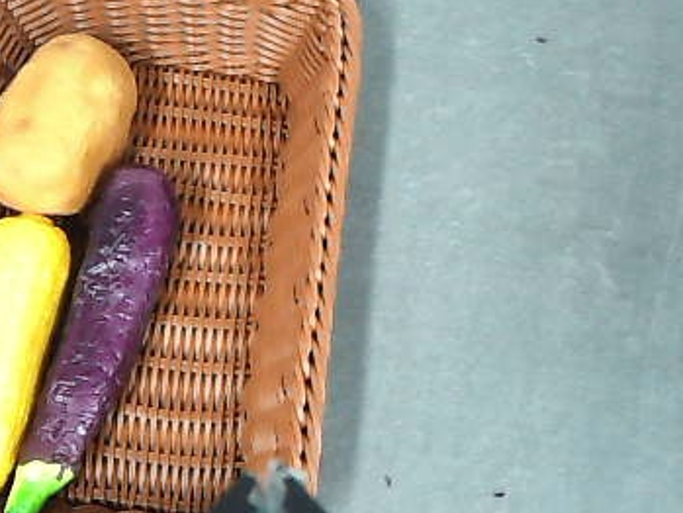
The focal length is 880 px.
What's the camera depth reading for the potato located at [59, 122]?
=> 39.2 cm.
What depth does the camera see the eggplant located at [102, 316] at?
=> 38.2 cm.
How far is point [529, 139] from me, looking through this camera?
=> 48.9 cm.
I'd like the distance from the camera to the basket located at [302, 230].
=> 40.7 cm.
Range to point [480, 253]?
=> 46.6 cm.
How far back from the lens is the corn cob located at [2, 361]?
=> 36.7 cm.
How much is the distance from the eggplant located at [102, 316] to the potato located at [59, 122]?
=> 8.9 cm.
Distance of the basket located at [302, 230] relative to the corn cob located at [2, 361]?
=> 14.5 cm.
